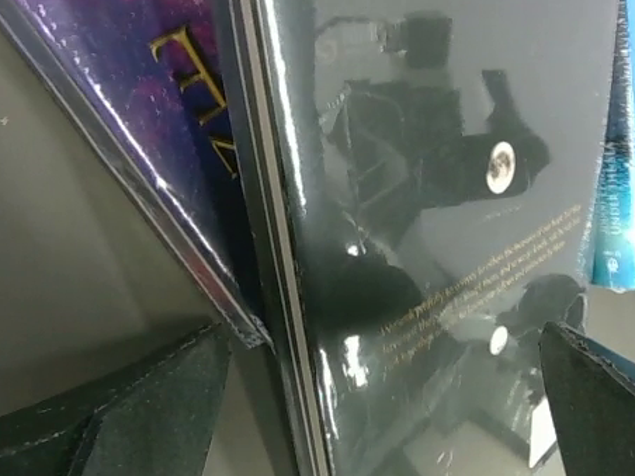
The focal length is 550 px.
Along the gripper's pointing direction, the glossy black book at column 417, row 79 lies ahead of the fingertips by 1.2 inches.
In this image, the depth of the starry book at column 103, row 6 is roughly 4.5 inches.
For alignment with the starry book at column 103, row 6, the direction of travel is left.
